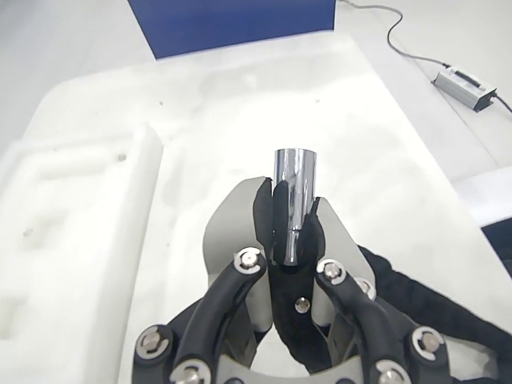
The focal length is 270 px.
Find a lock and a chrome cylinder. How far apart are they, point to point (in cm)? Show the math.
Lock: at (293, 219), depth ≈ 10.9 cm
Chrome cylinder: at (296, 175), depth ≈ 10.9 cm
Offset across the image ≈ 1.8 cm
Depth offset = 10.9 − 10.9 = 0.0 cm
Straight-line distance = √(offset across the image² + depth offset²) = √(1.8² + 0.0²) = 1.8 cm
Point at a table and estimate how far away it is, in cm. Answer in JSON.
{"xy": [375, 140], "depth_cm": 35.7}
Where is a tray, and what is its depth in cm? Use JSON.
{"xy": [65, 239], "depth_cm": 26.4}
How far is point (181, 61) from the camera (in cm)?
49.3
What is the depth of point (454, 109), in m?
1.26
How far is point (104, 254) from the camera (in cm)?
24.5
